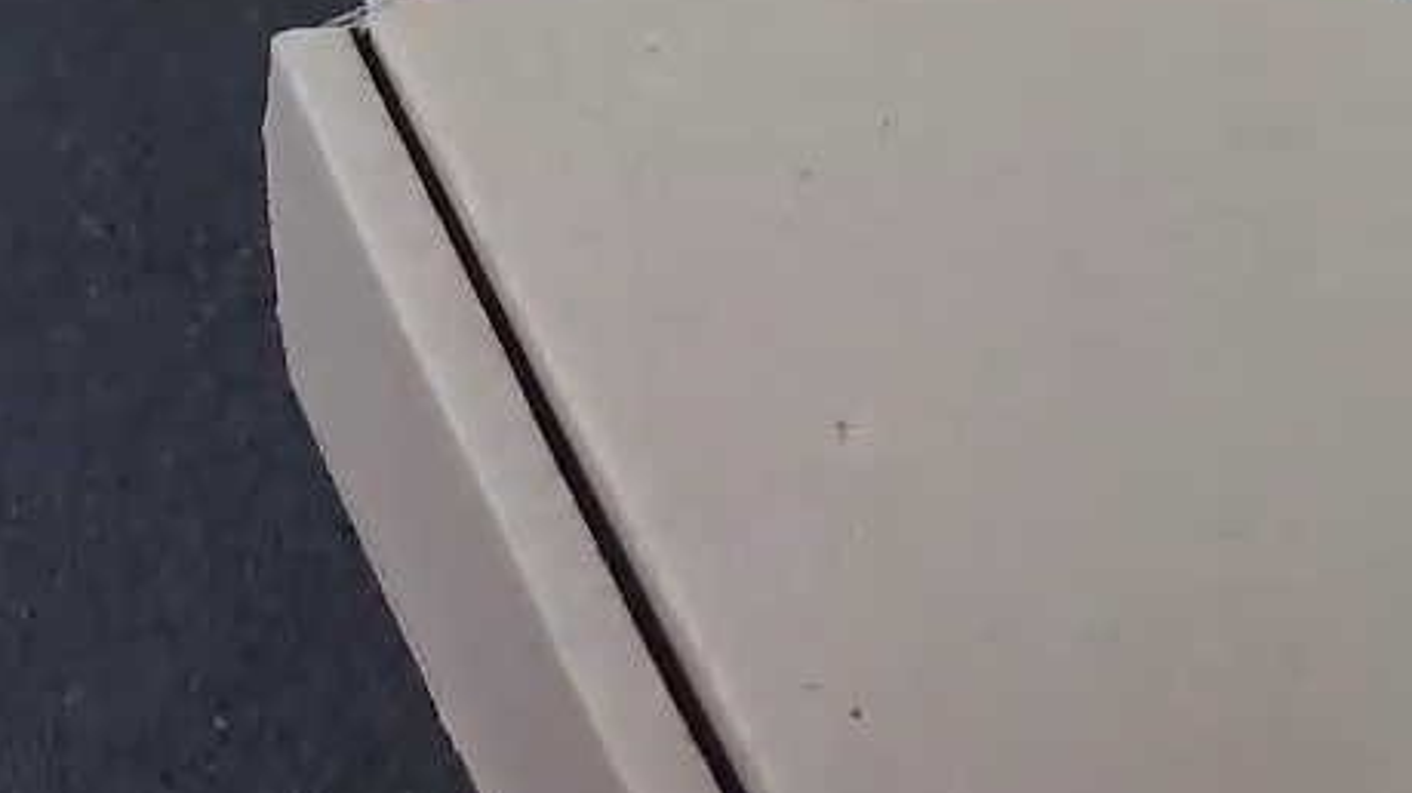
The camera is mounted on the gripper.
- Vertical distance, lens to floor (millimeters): 200
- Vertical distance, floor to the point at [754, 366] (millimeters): 92
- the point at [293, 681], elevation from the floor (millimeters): 0
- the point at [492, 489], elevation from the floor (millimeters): 89
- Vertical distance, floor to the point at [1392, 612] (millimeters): 92
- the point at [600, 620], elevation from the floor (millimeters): 90
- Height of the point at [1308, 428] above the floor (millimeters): 92
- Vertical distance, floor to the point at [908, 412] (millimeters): 92
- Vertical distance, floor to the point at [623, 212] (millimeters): 91
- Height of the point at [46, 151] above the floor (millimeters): 0
